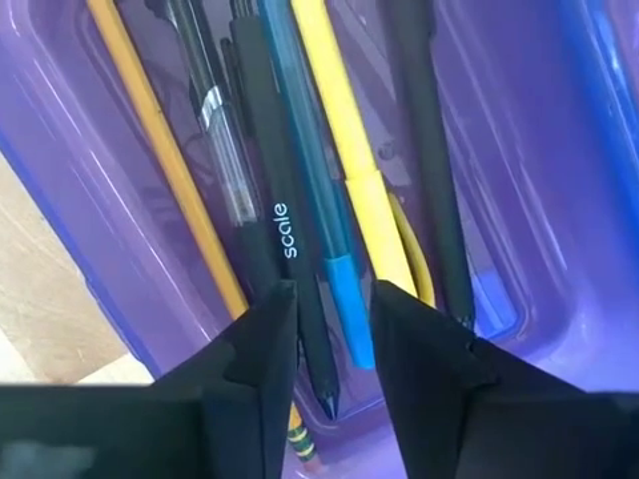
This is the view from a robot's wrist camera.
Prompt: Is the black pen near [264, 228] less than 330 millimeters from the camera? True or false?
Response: true

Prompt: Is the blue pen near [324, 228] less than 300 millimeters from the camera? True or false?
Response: true

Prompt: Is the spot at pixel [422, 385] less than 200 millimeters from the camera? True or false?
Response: true

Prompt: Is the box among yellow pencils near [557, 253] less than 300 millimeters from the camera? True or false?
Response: true

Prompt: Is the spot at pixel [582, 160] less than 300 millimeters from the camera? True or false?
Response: true

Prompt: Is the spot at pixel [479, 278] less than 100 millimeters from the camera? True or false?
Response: false

